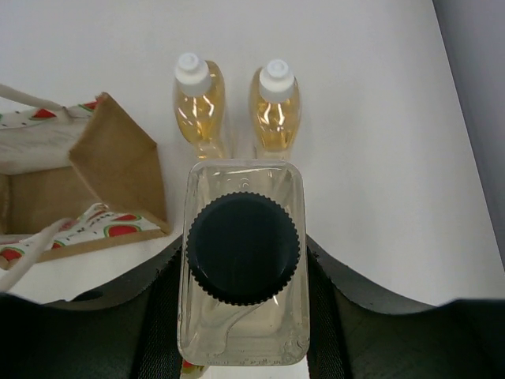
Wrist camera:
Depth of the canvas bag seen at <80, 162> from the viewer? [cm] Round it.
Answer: roughly 28 cm
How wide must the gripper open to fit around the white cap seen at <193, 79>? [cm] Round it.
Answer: roughly 3 cm
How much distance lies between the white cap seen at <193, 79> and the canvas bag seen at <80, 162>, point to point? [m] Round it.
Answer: roughly 0.13 m
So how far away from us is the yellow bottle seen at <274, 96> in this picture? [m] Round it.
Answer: roughly 0.27 m
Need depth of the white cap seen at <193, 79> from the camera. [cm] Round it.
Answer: roughly 27 cm
